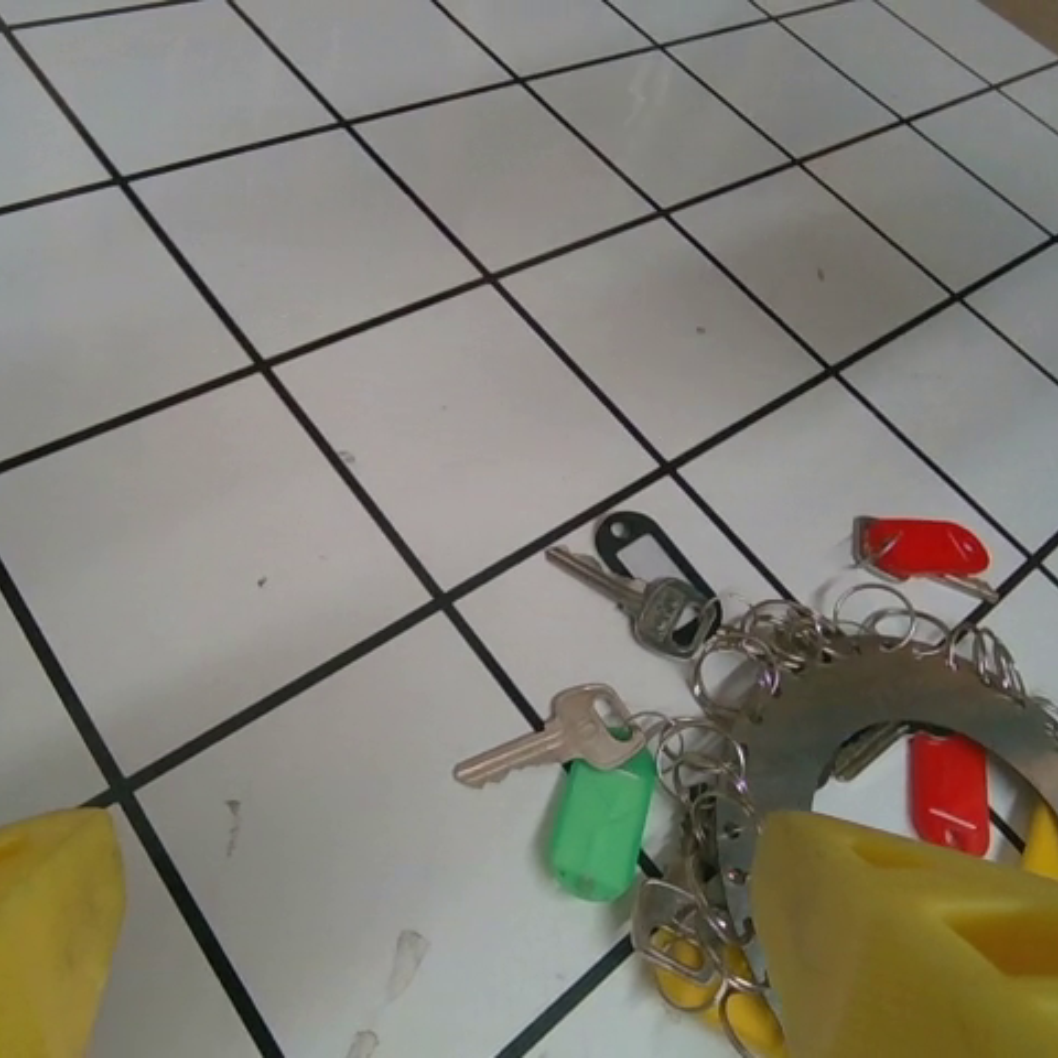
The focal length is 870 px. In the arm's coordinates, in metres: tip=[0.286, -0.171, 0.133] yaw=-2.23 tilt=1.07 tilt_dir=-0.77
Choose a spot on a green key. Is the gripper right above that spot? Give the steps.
Green key: at (602, 821)
Where the gripper would land: (315, 990)
Error right in the image ≈ 0.070 m
Error up in the image ≈ 0.040 m
Image right, in the arm's axes = (cos(yaw), sin(yaw)) = (cos(-2.23), sin(-2.23)) = (-0.612, -0.790)
Image up, in the arm's axes = (-sin(yaw), cos(yaw)) = (0.790, -0.612)
Move = error right × image right + error up × image up = 0.070 × (-0.612, -0.790) + 0.040 × (0.790, -0.612) = (-0.011, -0.080) m
Target = tip + move = (0.286, -0.171) + (-0.011, -0.080) = (0.275, -0.251) m
Distance to move = √((-0.011)² + (-0.080)²) = 0.081 m
Lined up (within 0.02 m)? 0.081 ≥ 0.02, so no
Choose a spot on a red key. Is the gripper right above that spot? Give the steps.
Red key: at (922, 545)
Where the gripper would land: (315, 990)
Error right in the image ≈ 0.196 m
Error up in the image ≈ 0.140 m
Image right, in the arm's axes = (cos(yaw), sin(yaw)) = (cos(-2.23), sin(-2.23)) = (-0.612, -0.790)
Image up, in the arm's axes = (-sin(yaw), cos(yaw)) = (0.790, -0.612)
Move = error right × image right + error up × image up = 0.196 × (-0.612, -0.790) + 0.140 × (0.790, -0.612) = (-0.009, -0.241) m
Target = tip + move = (0.286, -0.171) + (-0.009, -0.241) = (0.277, -0.412) m
Distance to move = √((-0.009)² + (-0.241)²) = 0.241 m
Lined up (within 0.02 m)? 0.241 ≥ 0.02, so no
